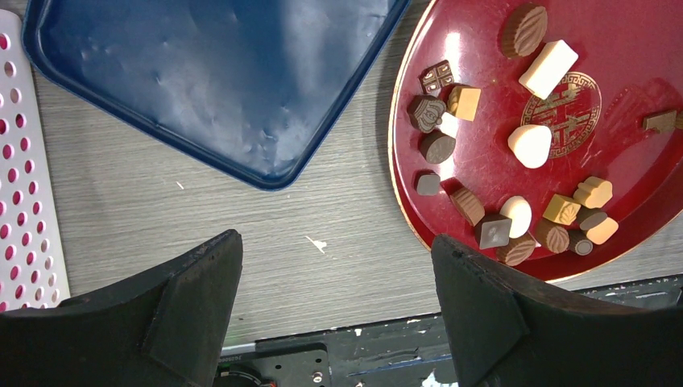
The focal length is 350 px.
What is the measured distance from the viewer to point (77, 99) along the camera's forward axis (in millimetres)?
232

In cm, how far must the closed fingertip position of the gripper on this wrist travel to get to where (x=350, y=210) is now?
14.7

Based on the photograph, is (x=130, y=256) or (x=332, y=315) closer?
(x=130, y=256)

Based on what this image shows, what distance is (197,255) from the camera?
110mm

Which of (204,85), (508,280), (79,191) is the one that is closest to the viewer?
(508,280)

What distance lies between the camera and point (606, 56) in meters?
0.267

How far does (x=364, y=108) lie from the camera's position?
0.261 m

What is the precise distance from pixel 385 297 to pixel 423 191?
0.393 feet

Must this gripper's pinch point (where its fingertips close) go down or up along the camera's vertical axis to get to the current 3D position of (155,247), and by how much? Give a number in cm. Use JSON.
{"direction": "down", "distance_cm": 2.5}

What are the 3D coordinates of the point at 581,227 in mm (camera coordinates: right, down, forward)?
(219, 29, 315)

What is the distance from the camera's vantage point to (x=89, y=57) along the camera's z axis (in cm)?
22.1

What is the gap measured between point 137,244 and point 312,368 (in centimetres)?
20.6

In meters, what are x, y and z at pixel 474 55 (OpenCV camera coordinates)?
(0.097, -0.102, 0.252)

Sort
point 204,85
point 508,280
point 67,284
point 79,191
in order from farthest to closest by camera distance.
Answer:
point 67,284 > point 79,191 > point 204,85 > point 508,280

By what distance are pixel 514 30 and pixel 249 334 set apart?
1.116 ft

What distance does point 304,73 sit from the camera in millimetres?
243

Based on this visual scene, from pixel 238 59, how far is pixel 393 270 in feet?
0.728

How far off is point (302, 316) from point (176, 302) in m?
0.263

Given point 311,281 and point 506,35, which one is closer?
point 506,35

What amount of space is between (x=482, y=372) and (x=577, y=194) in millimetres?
280

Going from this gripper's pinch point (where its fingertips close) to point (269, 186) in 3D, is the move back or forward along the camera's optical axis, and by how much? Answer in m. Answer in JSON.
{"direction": "forward", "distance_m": 0.120}

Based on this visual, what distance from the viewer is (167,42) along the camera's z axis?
224 mm

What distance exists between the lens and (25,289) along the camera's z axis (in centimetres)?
22.9

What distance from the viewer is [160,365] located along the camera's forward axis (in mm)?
82

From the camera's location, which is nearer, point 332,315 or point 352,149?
point 352,149

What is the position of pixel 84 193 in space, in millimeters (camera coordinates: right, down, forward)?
(-193, -1, 259)

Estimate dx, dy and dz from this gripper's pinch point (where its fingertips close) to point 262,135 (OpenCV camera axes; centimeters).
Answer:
(-5.6, -6.2, 10.8)
